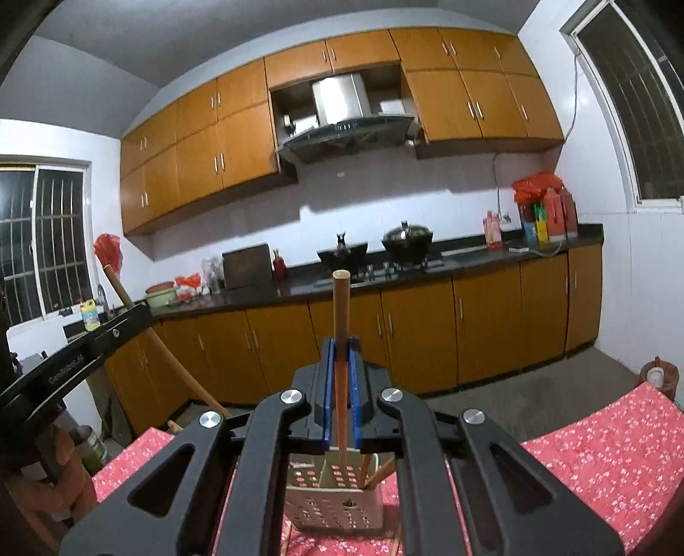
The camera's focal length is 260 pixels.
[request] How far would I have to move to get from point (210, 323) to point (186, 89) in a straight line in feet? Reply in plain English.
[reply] My estimate is 6.3 feet.
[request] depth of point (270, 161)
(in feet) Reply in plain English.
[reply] Depth: 4.8 feet.
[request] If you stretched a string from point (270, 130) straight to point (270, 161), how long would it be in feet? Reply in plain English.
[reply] Somewhere around 0.7 feet.
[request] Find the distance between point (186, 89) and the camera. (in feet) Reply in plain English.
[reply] 4.9 feet or so.
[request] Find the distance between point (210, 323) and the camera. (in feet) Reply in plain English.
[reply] That's 4.8 feet.
